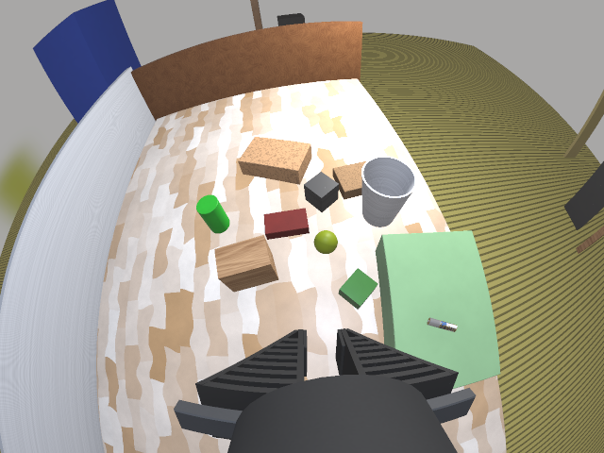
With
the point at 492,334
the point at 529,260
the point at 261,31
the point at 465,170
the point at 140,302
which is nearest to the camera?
the point at 492,334

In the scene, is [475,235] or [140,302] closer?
[140,302]

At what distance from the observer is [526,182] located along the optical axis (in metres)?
1.441

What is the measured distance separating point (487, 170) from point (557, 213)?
80.4 centimetres

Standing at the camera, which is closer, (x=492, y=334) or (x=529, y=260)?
(x=492, y=334)

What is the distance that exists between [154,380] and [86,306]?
224 millimetres

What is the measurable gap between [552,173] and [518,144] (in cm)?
47.6

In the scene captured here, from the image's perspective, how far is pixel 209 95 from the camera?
724mm

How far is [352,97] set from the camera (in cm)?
67.6

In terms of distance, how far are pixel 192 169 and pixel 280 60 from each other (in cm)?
45.2

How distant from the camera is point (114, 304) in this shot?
390mm

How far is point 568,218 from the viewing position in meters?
1.219

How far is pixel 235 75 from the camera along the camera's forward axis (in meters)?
0.682

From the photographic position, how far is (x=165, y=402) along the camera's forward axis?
0.962 feet

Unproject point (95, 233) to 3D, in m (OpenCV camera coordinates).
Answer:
(-0.479, 0.016, 0.428)

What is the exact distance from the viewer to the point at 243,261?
1.136 feet

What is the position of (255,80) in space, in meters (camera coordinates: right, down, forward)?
(-0.156, -0.488, 0.711)

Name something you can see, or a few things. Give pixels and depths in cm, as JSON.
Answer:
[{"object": "ball", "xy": [326, 242], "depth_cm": 38.8}, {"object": "block", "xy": [358, 288], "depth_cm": 35.4}, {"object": "cup", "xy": [385, 182], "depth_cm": 42.5}, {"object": "box", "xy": [441, 294], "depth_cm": 30.2}, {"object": "battery", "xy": [442, 325], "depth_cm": 27.1}]
